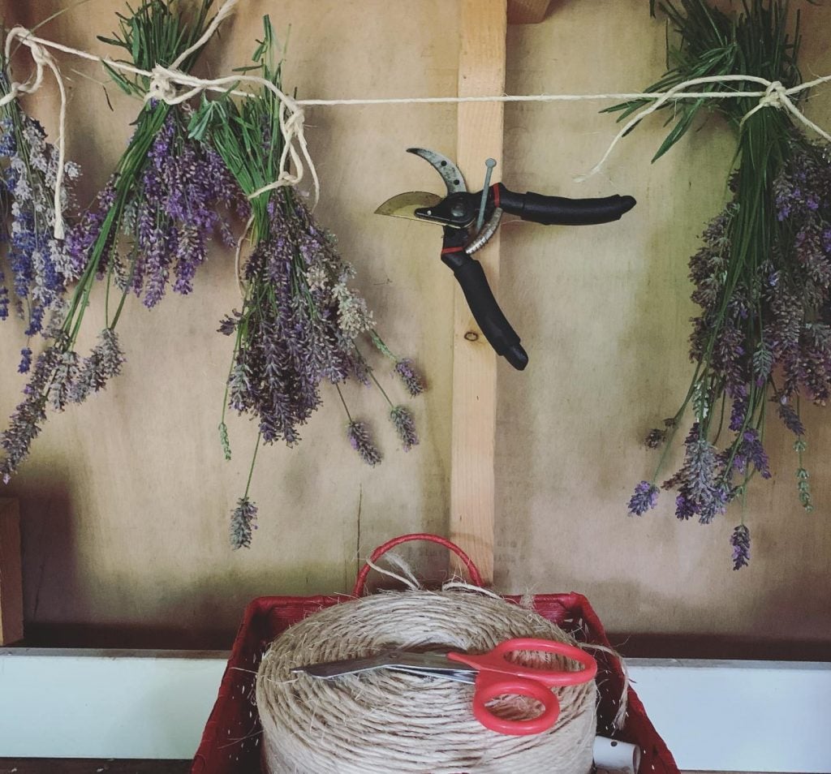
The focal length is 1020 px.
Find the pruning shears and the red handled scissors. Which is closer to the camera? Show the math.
Pruning shears: pixel (483, 225), depth ≈ 82.7 cm
Red handled scissors: pixel (484, 677), depth ≈ 66.7 cm
Depths: 66.7 < 82.7
Closer: red handled scissors
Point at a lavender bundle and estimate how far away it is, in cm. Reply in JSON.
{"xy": [286, 295], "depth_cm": 81.8}
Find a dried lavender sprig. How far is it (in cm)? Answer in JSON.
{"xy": [803, 477], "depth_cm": 83.6}
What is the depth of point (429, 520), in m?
0.95
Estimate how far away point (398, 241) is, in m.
0.92
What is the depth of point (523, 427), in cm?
94.7
